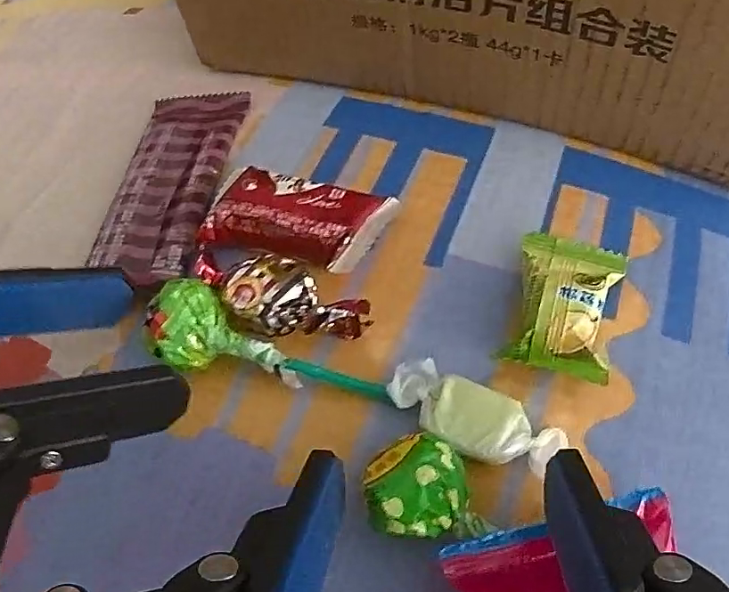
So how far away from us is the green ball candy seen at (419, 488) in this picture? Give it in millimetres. About 113 millimetres
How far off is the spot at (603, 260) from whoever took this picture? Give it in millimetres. About 147 millimetres
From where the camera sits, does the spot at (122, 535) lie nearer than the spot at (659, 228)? Yes
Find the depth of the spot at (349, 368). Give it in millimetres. About 152 millimetres
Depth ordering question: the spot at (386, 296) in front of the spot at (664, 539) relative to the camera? No
